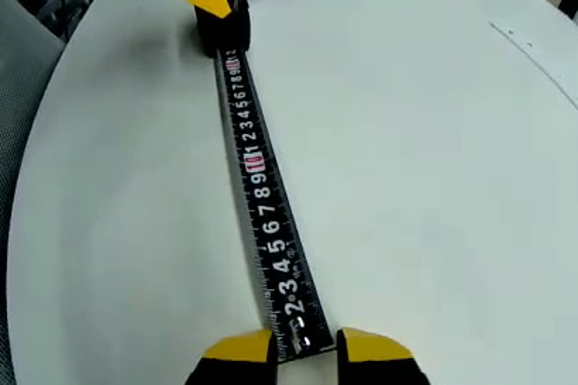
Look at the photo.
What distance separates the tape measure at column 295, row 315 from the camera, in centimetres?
11.5 cm.
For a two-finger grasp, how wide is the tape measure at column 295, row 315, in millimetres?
24 mm.
